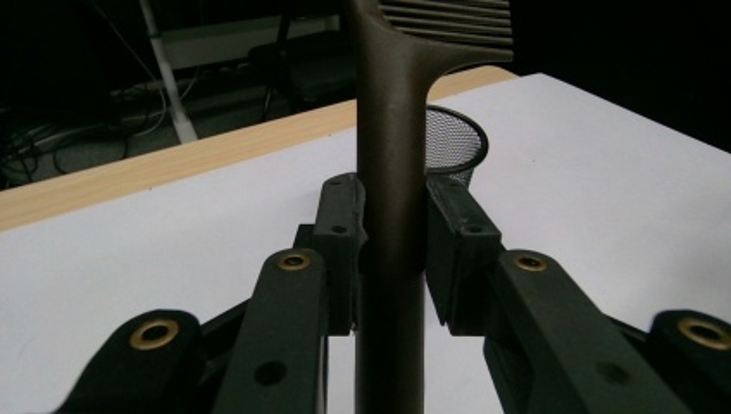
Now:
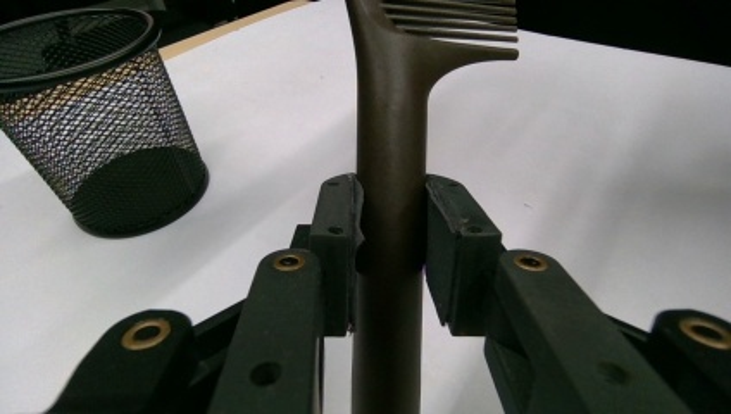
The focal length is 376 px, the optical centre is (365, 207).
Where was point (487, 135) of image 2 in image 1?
[688, 256]
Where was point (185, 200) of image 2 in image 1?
hidden
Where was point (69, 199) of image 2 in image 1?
hidden
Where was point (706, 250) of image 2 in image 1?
out of view
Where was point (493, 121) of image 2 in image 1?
[694, 244]
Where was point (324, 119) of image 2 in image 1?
[540, 203]
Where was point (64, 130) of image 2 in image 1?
hidden
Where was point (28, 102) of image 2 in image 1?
hidden
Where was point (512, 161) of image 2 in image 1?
[714, 288]
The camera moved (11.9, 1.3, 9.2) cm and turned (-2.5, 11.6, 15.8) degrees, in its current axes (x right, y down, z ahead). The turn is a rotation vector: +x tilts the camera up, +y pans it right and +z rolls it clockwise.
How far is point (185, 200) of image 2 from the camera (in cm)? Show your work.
Same point in image 1: hidden, so can't triangulate
Depth ≈ 22.8 cm
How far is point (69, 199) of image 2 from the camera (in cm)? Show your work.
Same point in image 1: hidden, so can't triangulate
Depth ≈ 20.0 cm
